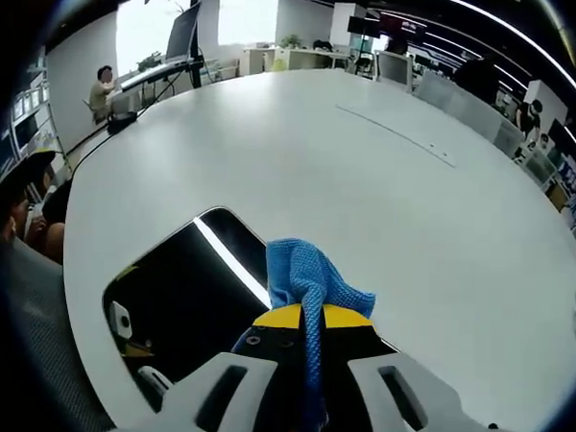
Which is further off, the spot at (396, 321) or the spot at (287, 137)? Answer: The farther one is the spot at (287, 137).
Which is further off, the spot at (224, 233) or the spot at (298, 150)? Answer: The farther one is the spot at (298, 150).
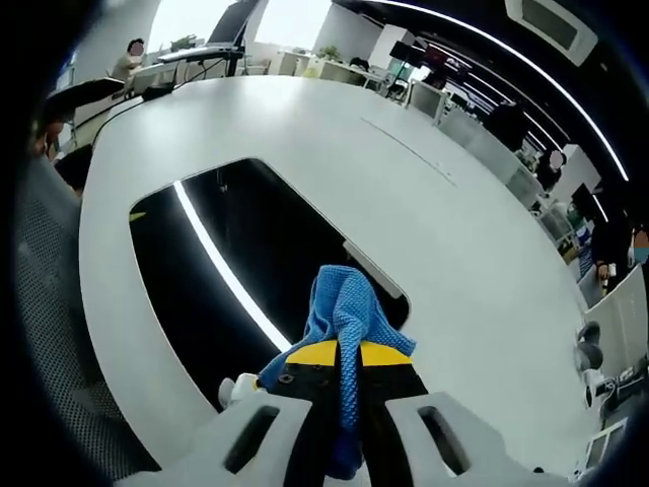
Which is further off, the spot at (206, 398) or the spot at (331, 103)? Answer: The farther one is the spot at (331, 103).
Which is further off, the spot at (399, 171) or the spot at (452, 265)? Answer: The farther one is the spot at (399, 171).
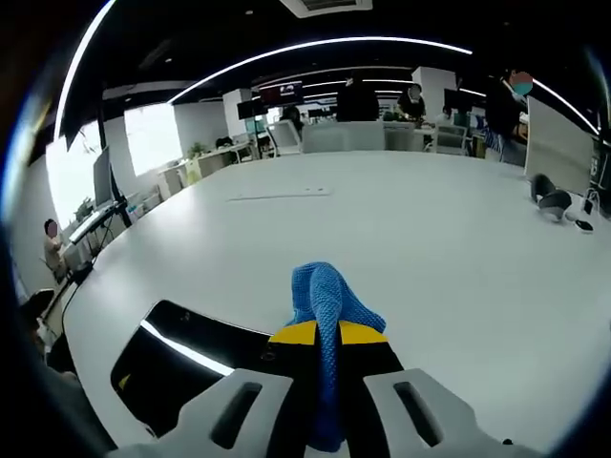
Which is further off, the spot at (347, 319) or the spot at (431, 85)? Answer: The farther one is the spot at (431, 85).
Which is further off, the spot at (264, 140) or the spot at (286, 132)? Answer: The farther one is the spot at (264, 140).
